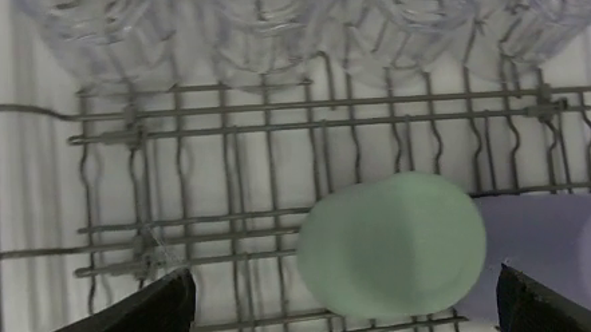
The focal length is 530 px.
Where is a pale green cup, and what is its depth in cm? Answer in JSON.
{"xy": [391, 249], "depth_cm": 21.6}
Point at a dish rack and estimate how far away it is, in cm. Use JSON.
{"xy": [66, 196], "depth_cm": 33.0}
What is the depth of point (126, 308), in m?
0.113
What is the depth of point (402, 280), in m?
0.215
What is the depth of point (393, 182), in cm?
22.1
